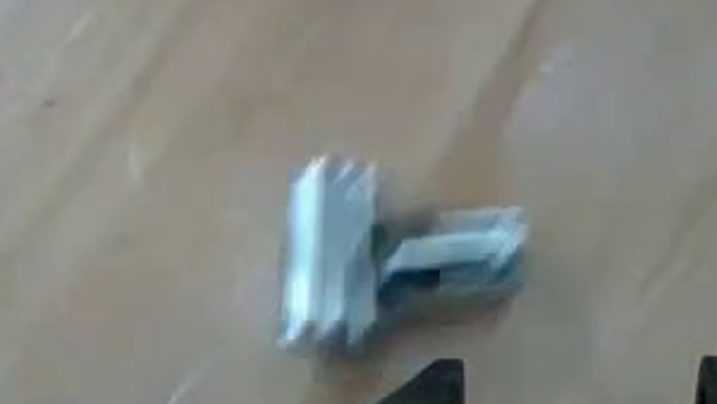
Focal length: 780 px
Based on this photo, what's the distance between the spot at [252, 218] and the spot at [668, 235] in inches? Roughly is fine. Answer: 3 in
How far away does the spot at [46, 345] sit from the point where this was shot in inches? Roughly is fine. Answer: 6 in
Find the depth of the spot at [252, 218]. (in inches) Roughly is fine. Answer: 6 in
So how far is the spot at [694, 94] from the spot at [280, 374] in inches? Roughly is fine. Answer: 4 in
